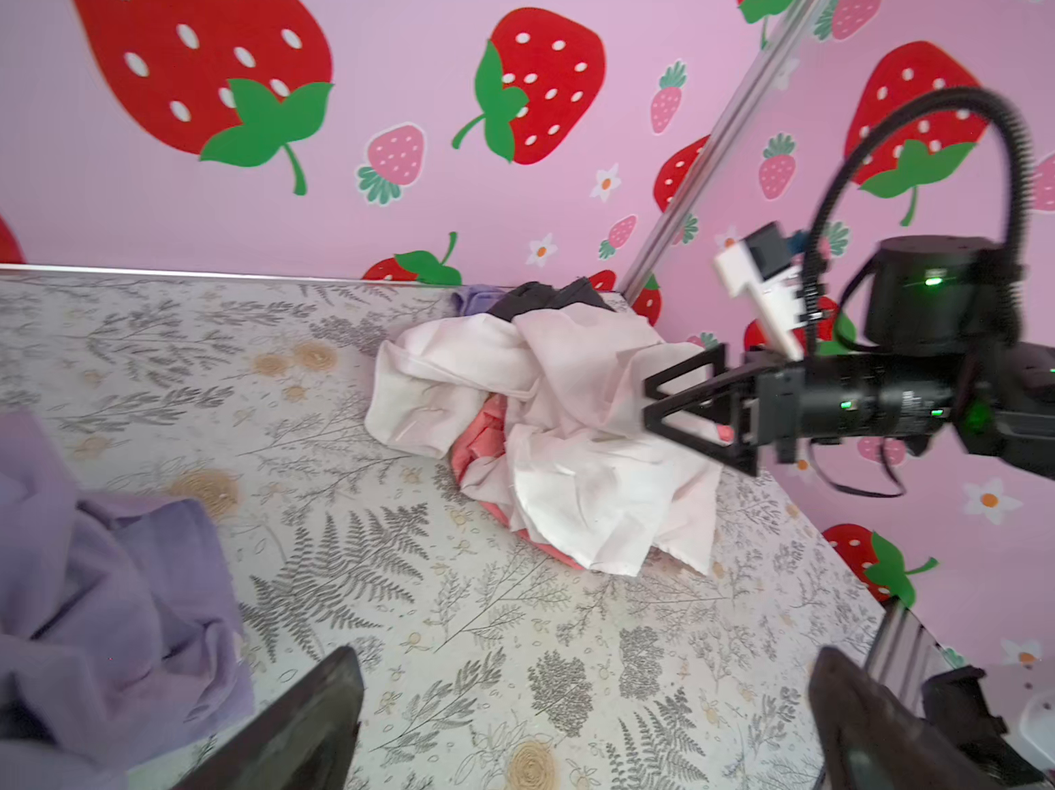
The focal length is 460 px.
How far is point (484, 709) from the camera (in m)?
0.346
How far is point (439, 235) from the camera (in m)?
0.608
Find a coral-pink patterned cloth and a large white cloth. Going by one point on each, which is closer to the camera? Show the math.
Coral-pink patterned cloth: at (479, 441), depth ≈ 46.2 cm
Large white cloth: at (605, 492), depth ≈ 40.7 cm
Compare the depths: 40.7 < 46.2
Closer: large white cloth
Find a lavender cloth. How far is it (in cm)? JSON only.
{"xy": [101, 671], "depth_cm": 22.0}
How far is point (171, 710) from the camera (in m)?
0.235
